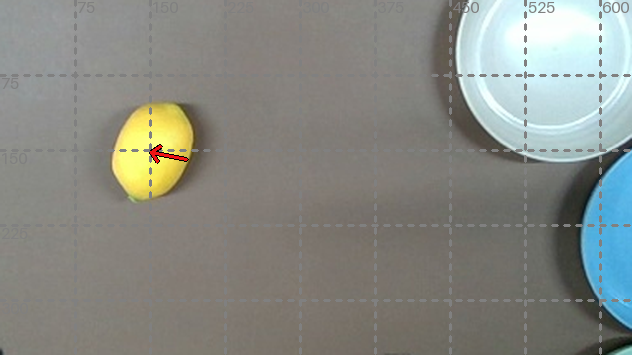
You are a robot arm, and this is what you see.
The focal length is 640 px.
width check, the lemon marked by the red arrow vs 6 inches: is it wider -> no
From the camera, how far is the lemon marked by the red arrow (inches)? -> roughly 20.8 inches
